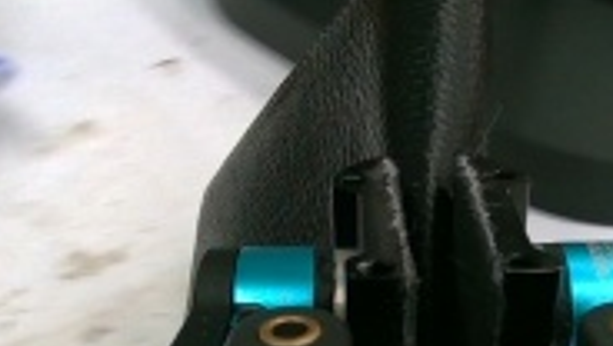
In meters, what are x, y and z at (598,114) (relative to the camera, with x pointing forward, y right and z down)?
(0.278, 0.114, -0.023)

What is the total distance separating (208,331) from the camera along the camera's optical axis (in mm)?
86

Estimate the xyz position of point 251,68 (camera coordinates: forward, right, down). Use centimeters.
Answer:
(32.7, -2.3, -4.5)

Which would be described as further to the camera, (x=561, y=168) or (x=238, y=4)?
(x=238, y=4)

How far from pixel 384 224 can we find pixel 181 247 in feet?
0.55

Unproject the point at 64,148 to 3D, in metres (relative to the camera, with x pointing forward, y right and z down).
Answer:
(0.299, -0.095, -0.009)

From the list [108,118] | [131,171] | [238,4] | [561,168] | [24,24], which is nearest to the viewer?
[561,168]

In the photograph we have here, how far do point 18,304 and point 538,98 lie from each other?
20.7 centimetres

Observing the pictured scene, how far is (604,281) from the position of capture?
85 millimetres

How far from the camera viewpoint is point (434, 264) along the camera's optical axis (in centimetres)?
10.2

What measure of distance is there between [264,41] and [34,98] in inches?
4.00

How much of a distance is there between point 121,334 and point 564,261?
0.561ft

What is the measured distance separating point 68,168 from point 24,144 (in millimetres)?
27

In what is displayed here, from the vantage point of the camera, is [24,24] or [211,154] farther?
[24,24]

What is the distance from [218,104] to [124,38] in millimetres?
75

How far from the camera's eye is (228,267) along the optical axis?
0.09 metres

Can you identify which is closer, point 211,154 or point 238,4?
point 211,154

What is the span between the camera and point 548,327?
0.273ft

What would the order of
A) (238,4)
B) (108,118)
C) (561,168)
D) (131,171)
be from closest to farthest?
(561,168)
(131,171)
(108,118)
(238,4)

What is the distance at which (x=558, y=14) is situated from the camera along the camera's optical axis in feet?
1.09

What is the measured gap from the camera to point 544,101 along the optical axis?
288 mm

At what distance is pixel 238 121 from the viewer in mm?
300

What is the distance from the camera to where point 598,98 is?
11.25 inches
